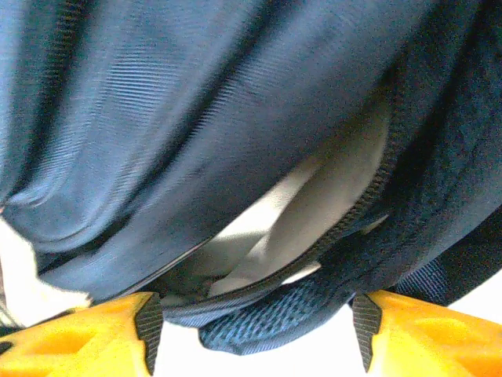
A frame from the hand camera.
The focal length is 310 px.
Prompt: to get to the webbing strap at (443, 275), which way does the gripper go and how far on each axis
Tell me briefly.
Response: Go 52 mm to the right, 14 mm up and 3 mm back.

